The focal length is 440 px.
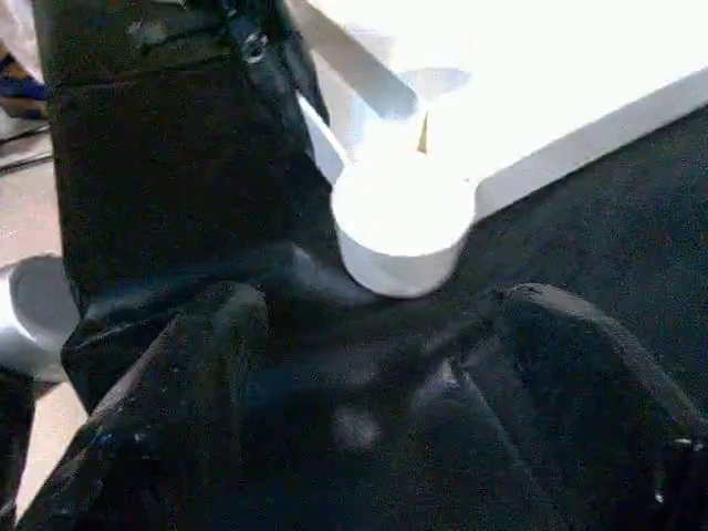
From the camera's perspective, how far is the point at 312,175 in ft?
0.71

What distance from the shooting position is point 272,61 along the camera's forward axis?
20.7cm

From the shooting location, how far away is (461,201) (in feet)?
0.52

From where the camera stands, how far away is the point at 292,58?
209 millimetres

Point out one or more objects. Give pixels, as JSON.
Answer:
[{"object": "empty socket", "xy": [401, 227]}]
